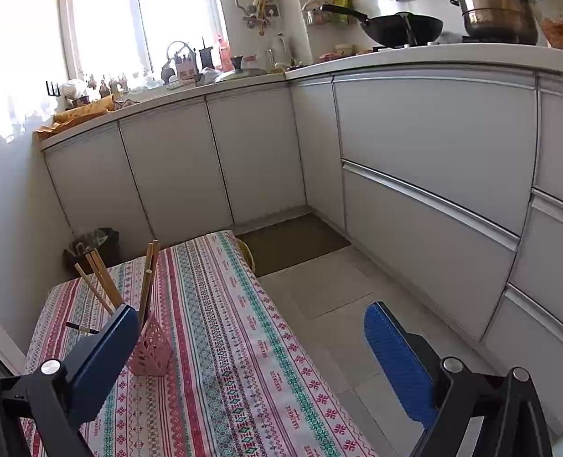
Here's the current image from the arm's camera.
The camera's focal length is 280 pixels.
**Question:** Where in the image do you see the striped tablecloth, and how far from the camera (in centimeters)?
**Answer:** column 240, row 384, 37.3 cm

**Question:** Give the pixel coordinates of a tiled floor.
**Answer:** column 326, row 293

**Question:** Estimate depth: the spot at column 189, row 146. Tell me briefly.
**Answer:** Looks like 113.2 cm.

